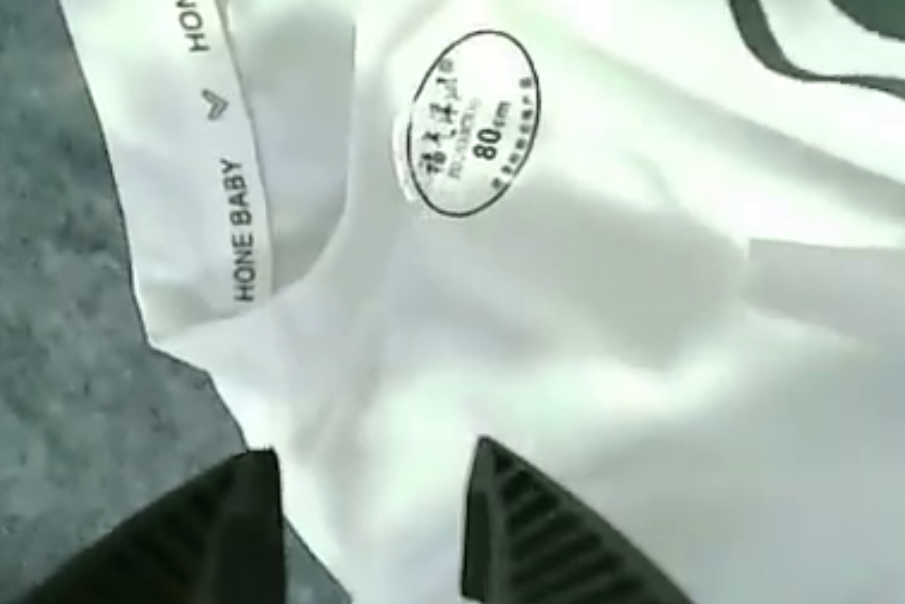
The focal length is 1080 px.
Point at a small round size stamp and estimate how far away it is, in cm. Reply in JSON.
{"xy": [472, 128], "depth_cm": 19.2}
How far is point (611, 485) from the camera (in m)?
0.217
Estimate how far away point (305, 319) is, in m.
0.196
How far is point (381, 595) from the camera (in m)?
0.228
